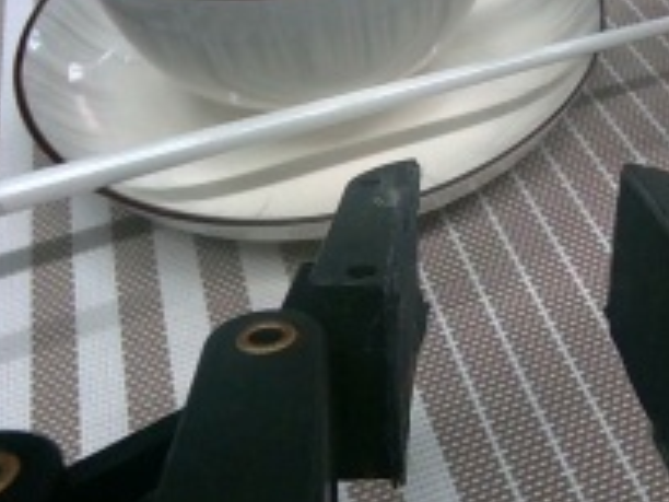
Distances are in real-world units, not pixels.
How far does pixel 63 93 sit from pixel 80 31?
0.032m

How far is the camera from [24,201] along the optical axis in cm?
17.5

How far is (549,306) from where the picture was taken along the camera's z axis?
0.596 feet

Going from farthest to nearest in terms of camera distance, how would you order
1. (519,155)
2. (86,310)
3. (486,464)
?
1. (86,310)
2. (519,155)
3. (486,464)

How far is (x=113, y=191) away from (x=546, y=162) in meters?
0.122

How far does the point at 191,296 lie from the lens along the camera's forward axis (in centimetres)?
20.3

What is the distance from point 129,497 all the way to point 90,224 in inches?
6.51

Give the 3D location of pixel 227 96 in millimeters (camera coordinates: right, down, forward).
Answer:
(-27, -41, 192)

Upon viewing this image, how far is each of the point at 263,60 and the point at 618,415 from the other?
119 mm

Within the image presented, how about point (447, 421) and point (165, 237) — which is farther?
point (165, 237)

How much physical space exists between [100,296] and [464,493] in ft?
0.368

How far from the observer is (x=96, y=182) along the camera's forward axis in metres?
0.180

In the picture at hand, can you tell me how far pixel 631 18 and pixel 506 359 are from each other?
14.9 cm

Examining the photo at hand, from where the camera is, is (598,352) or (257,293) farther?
(257,293)

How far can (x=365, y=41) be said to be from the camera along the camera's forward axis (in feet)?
0.567

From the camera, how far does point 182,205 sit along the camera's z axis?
198 mm

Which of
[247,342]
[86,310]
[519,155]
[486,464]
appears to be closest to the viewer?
[247,342]

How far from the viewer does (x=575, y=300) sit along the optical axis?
0.181 meters

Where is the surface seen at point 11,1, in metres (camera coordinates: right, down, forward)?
(-0.130, -0.103, 0.309)

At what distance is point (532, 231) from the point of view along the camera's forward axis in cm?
19.7

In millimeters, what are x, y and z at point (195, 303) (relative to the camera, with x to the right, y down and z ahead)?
(-36, 14, 202)

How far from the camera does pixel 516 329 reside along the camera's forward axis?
17.9 centimetres

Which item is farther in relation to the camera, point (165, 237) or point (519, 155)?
point (165, 237)
